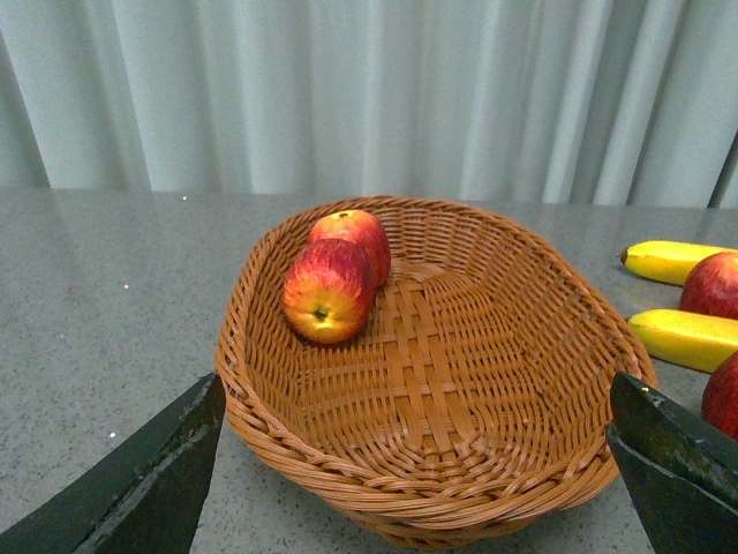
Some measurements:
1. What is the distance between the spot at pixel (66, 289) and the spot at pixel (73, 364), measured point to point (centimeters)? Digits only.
12.5
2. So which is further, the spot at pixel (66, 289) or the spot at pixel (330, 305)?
spot at pixel (66, 289)
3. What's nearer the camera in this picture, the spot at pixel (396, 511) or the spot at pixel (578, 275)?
spot at pixel (396, 511)
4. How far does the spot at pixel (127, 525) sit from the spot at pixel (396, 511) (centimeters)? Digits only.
12.1
